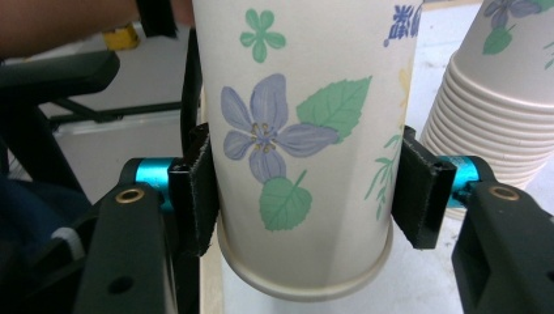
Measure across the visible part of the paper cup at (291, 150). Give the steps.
True span ≈ 5.4 cm
Edges: (213, 150), (399, 150)
Span in pixels = 399 − 213 = 186 px
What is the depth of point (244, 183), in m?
0.08
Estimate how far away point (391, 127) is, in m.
0.07
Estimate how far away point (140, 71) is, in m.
1.72
